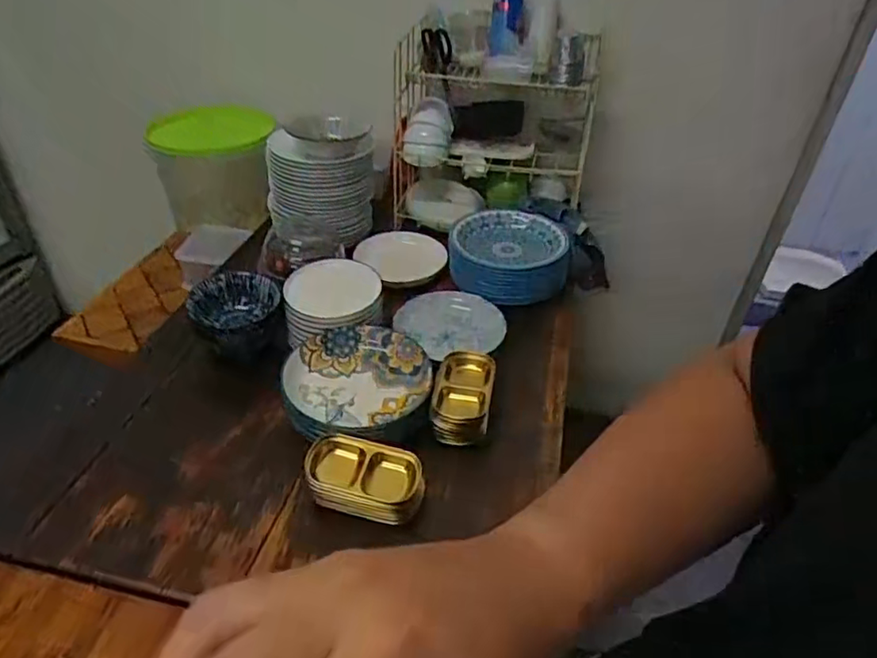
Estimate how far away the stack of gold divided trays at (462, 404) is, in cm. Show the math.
Edge pixels: (467, 351), (453, 446)
True span ≈ 15.1 cm
Span in the image = √((467 − 453)² + (446 − 351)²) = 96 px
Focal length ≈ 600 px
Depth = focal length × true span ÷ span in the image = 600 × 15.1 ÷ 96 = 94.4 cm
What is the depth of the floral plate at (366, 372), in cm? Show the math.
Edge pixels: (281, 377), (433, 377)
True span ≈ 24.2 cm
Span in the image = 433 − 281 = 152 px
Depth = focal length × true span ÷ span in the image = 600 × 24.2 ÷ 152 = 95.5 cm
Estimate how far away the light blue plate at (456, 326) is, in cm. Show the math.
Edge pixels: (396, 330), (501, 311)
True span ≈ 20.1 cm
Span in the image = √((501 − 396)² + (330 − 311)²) = 107 px
Depth = focal length × true span ÷ span in the image = 600 × 20.1 ÷ 107 = 112.7 cm
